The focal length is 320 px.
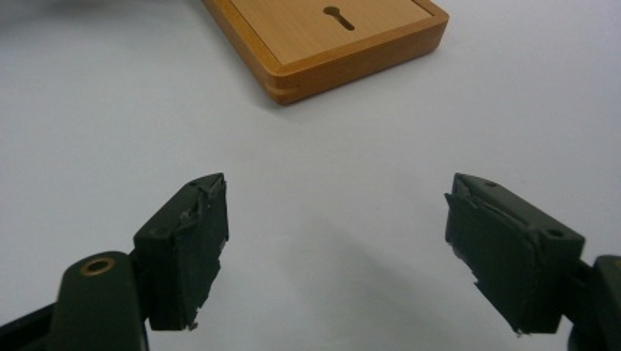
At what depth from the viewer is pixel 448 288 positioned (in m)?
0.126

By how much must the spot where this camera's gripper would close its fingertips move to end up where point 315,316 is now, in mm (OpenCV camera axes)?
(-7, 45, 7)

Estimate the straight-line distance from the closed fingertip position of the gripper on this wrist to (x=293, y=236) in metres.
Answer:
0.034

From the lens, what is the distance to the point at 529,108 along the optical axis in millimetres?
182

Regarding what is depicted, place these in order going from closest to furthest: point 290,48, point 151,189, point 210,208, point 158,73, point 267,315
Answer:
point 210,208
point 267,315
point 151,189
point 290,48
point 158,73

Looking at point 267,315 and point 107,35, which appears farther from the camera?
point 107,35

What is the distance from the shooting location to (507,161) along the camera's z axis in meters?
0.161

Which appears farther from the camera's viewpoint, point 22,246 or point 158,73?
point 158,73

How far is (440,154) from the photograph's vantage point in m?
0.162

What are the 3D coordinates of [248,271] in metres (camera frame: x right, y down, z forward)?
(-0.025, 0.038, 0.128)

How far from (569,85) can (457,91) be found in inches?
2.87

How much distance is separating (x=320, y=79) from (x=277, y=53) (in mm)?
26

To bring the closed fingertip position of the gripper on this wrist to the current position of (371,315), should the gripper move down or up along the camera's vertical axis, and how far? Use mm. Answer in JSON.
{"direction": "down", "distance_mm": 45}

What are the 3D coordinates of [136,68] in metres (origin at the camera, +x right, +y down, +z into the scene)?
(-0.106, -0.067, 0.194)

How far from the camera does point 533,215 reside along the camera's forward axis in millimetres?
72

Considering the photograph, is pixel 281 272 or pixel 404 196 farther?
pixel 404 196

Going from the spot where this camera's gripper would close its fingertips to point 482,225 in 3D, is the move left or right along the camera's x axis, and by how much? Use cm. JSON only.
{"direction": "right", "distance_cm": 3.5}

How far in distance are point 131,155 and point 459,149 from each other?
16.7 cm

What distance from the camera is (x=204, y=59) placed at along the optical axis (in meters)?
0.199

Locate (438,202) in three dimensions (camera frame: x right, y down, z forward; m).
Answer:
(0.060, 0.012, 0.147)

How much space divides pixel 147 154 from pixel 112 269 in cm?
10.9

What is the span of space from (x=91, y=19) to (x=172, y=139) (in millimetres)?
135

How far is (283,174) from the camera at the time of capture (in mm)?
154

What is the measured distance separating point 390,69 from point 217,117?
0.108m

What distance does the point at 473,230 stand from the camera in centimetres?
8.3

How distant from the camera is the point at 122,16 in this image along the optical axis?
0.224 metres

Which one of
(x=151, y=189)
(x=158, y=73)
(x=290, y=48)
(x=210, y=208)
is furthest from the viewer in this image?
(x=158, y=73)
